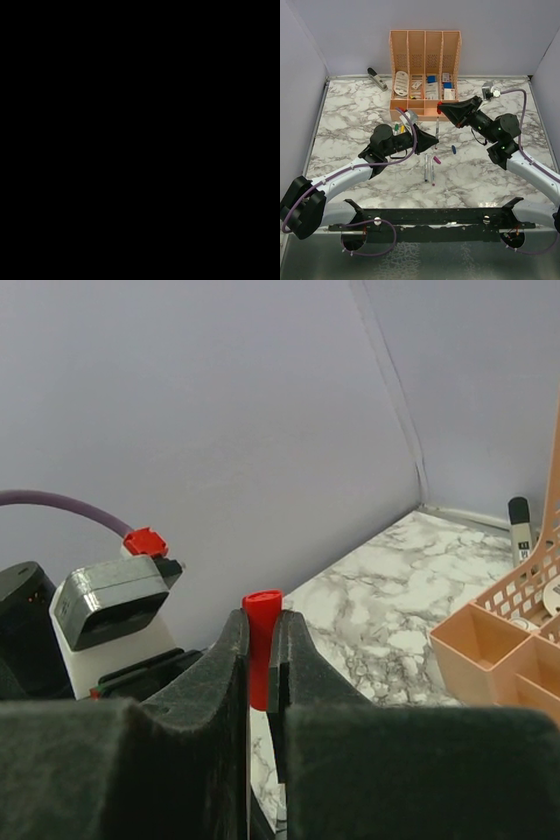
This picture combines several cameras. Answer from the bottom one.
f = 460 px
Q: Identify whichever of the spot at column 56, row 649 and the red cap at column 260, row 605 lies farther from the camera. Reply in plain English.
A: Of the spot at column 56, row 649 and the red cap at column 260, row 605, the camera is farther from the spot at column 56, row 649.
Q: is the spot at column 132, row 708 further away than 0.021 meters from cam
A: yes
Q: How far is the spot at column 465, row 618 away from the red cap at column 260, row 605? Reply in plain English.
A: Between the spot at column 465, row 618 and the red cap at column 260, row 605, the distance is 0.427 meters.
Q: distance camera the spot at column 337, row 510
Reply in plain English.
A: The photo places the spot at column 337, row 510 at a depth of 0.857 meters.
